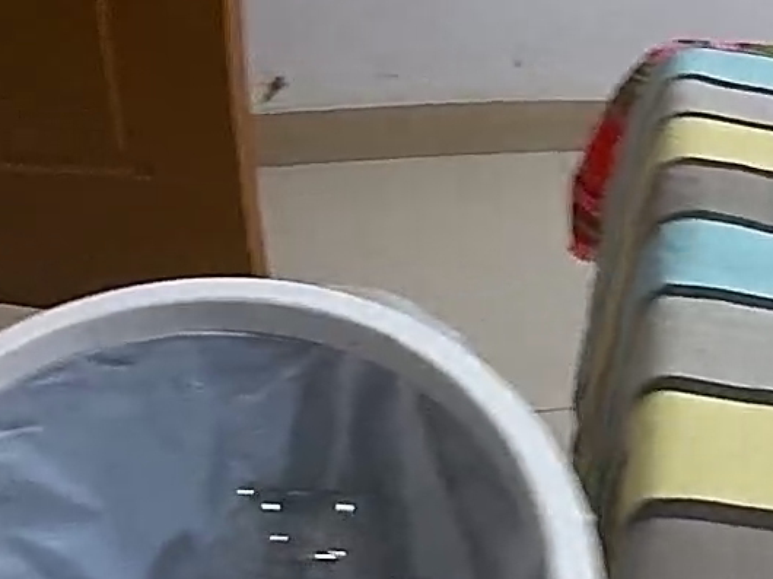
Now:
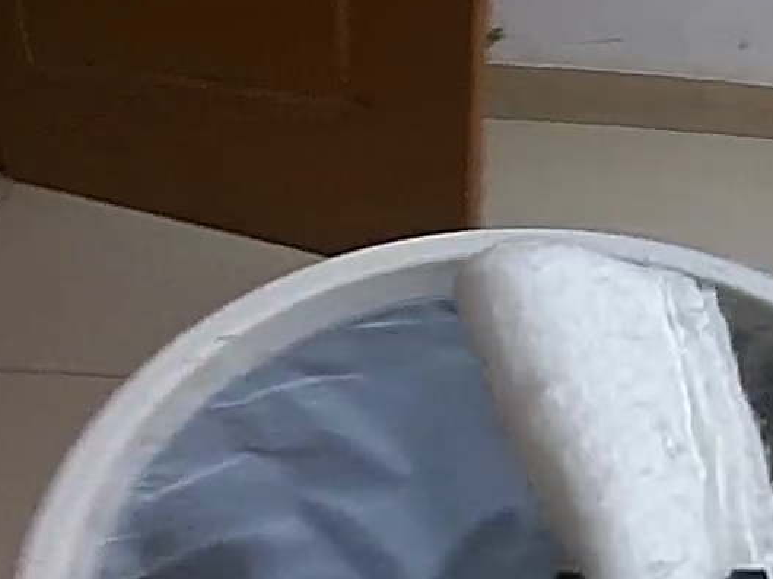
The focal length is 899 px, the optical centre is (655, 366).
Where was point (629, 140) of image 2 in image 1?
[417, 170]
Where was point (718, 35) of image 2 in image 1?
[493, 57]
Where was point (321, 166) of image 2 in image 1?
[115, 235]
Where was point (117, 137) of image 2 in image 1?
out of view
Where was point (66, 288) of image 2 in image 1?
out of view
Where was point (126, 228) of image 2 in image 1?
out of view
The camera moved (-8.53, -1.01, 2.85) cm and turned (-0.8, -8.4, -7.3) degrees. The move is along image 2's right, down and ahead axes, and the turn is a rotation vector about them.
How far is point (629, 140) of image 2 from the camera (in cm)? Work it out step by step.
In image 1: (417, 170)
Lens distortion: too large to triangulate
Estimated depth: about 131.4 cm
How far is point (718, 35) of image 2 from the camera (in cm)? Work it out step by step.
In image 1: (493, 57)
Lens distortion: too large to triangulate
Estimated depth: about 127.6 cm
